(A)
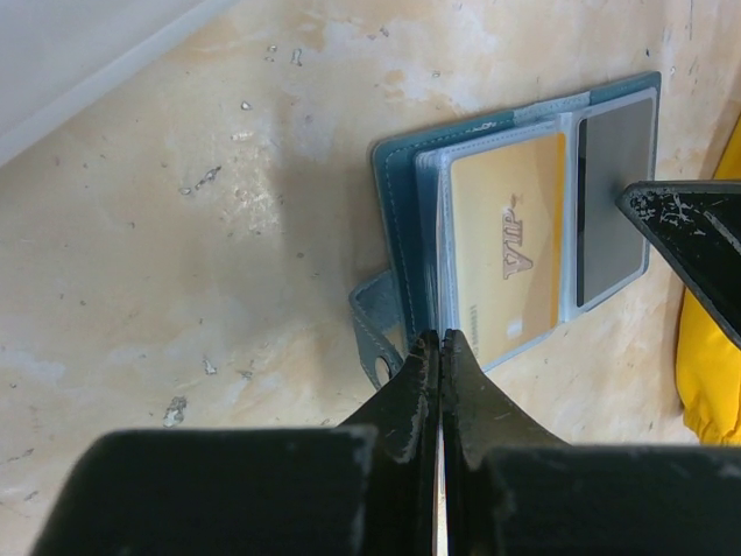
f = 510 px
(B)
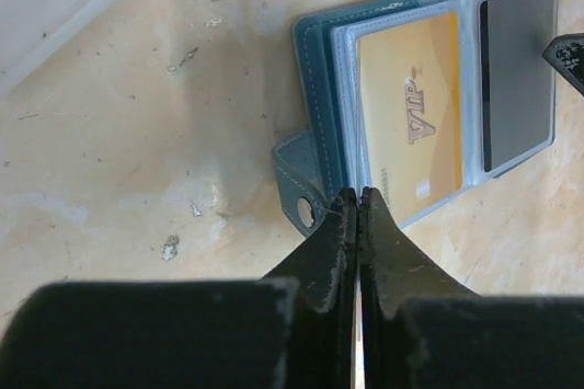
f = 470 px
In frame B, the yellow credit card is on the right.
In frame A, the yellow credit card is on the right.
